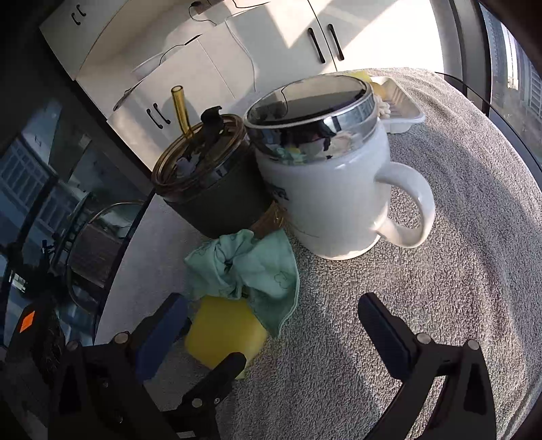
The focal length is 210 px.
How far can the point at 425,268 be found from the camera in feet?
0.416

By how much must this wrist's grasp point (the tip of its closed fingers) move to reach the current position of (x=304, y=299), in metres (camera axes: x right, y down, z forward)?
(0.025, 0.015, 0.029)

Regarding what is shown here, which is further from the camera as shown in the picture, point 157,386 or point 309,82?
point 157,386

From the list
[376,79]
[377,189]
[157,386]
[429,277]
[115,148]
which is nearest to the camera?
[377,189]

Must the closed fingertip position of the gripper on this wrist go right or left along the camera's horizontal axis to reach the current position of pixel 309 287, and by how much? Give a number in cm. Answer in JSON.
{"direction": "right", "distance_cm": 2.9}

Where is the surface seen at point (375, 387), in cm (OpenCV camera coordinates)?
(7.1, 10.4, 10.0)

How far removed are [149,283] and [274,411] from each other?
22.6 cm

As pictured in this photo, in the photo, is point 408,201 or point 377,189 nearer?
point 377,189

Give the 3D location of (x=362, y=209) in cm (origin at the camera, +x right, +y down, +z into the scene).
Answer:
(5.3, -1.5, 11.2)

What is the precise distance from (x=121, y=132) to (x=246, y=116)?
1.229m

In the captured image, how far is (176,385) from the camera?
15.2 centimetres

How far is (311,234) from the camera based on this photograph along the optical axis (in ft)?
0.458

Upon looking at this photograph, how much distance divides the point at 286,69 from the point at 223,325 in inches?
28.23

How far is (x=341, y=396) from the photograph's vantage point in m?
0.106

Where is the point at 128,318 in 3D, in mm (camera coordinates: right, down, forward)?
(-207, 121, 230)

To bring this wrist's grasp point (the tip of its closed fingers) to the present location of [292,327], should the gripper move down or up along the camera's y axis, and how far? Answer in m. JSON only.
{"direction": "down", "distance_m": 0.035}

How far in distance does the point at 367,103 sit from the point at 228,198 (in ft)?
0.343

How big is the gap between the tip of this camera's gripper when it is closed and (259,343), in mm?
47

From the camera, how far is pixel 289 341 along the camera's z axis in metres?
0.145

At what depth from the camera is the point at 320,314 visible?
0.481ft

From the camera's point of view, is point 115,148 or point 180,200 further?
point 115,148

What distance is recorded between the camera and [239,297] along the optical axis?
0.137 m

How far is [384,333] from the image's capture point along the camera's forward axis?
7.5 centimetres

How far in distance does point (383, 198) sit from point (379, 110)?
177mm

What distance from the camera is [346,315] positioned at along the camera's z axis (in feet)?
0.453

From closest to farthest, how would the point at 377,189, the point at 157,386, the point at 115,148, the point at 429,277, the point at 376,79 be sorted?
1. the point at 377,189
2. the point at 429,277
3. the point at 157,386
4. the point at 376,79
5. the point at 115,148

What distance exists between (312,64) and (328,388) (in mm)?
749
